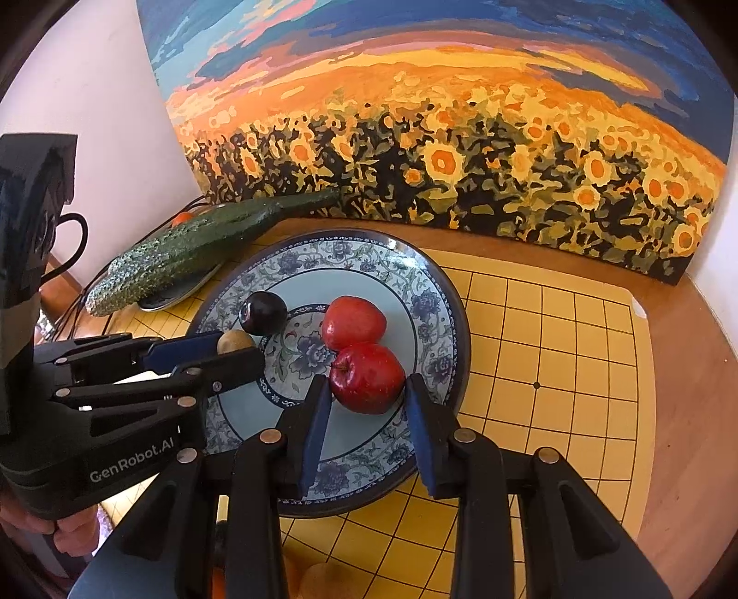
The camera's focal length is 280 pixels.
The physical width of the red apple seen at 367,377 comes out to 2.9 centimeters.
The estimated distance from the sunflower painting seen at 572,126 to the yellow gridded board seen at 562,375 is 14.1 centimeters.
